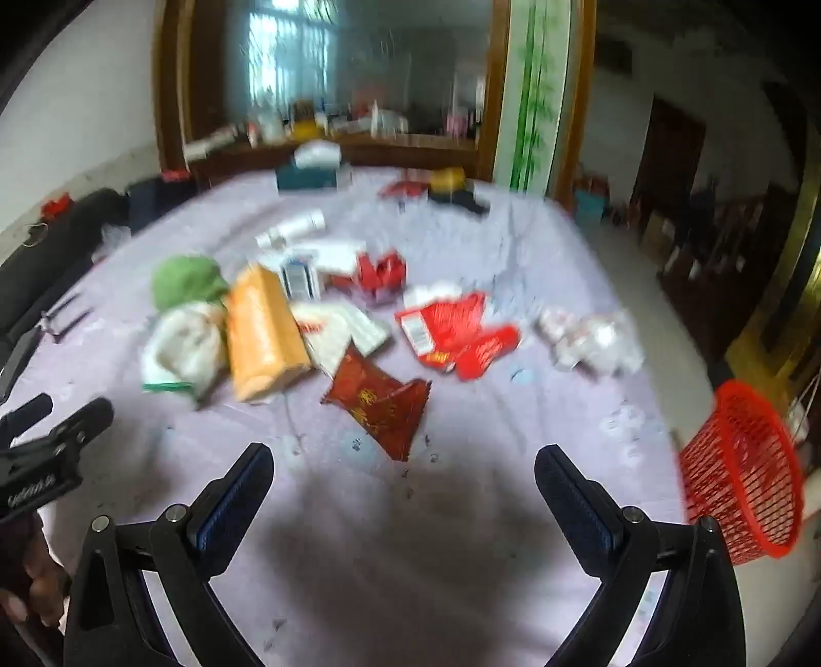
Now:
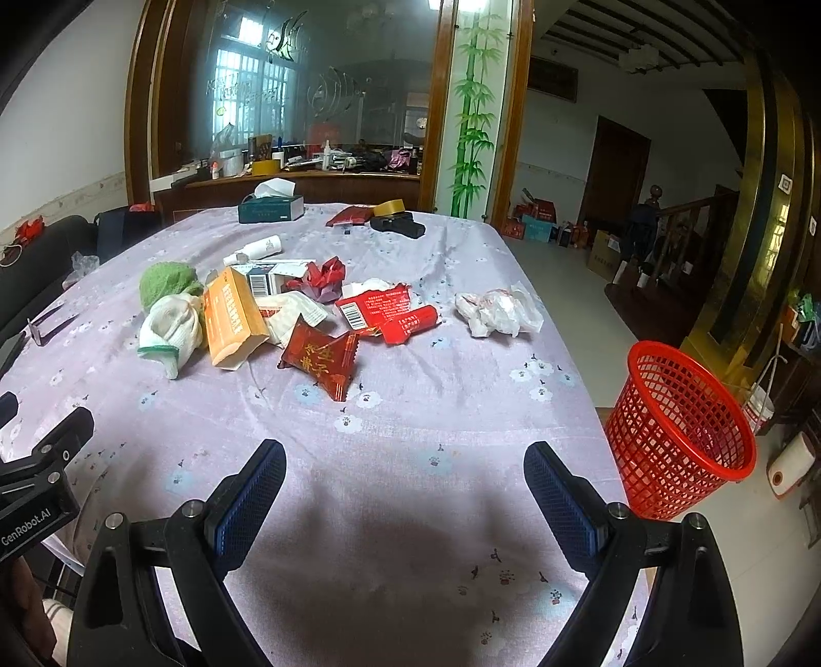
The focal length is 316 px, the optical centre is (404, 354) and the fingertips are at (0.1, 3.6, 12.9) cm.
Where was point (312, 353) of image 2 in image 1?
[367, 405]
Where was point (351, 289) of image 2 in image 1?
[414, 297]
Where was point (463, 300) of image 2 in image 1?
[549, 318]
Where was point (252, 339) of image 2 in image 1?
[286, 372]
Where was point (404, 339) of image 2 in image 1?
[480, 373]
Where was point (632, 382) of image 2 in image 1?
[716, 430]
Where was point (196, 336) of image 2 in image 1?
[218, 358]
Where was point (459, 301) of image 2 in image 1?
[545, 318]
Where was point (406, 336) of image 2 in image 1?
[483, 369]
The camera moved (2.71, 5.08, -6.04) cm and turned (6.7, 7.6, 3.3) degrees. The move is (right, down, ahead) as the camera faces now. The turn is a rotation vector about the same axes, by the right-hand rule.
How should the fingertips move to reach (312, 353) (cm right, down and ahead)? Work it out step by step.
Same point in image 1: (367, 405)
Lens distortion: small
With the camera's turn undone = (367, 405) rotated by (-6.7, -7.6, -3.3) degrees = (326, 449)
Disparity in y = 449 - 353 = 96 px
Pixels from centre = 449 - 354 = 95 px
Depth = (focal length * move down - pixels from centre * move ahead) / disparity = (316 * 5.08 - 95 * (-6.04)) / 96 = (1605.28 - (-573.8)) / 96 = 2179.08 / 96 = 22.7 cm
Right of the camera ≈ -6.8 cm
Down from the camera ≈ -0.1 cm
From the fingertips = (right, down, depth) - fingertips = (-6.8, -0.1, 22.7) - (0.1, 3.6, 12.9) = (-6.9, -3.7, 9.8) cm
Is that point where the fingertips would close? no
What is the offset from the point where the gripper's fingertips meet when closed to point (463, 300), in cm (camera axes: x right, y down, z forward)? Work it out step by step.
Same point in image 1: (549, 318)
Lens distortion: small
With the camera's turn undone = (549, 318) rotated by (-6.7, -7.6, -3.3) degrees = (499, 349)
Disparity in y = 349 - 300 = 49 px
Pixels from centre = 349 - 354 = -5 px
Depth = (focal length * move down - pixels from centre * move ahead) / disparity = (316 * 5.08 - (-5) * (-6.04)) / 49 = (1605.28 - 30.2) / 49 = 1575.08 / 49 = 32.1 cm
Right of the camera ≈ 6.1 cm
Down from the camera ≈ -5.7 cm
From the fingertips = (right, down, depth) - fingertips = (6.1, -5.7, 32.1) - (0.1, 3.6, 12.9) = (6.0, -9.3, 19.2) cm
Is that point where the fingertips would close? no
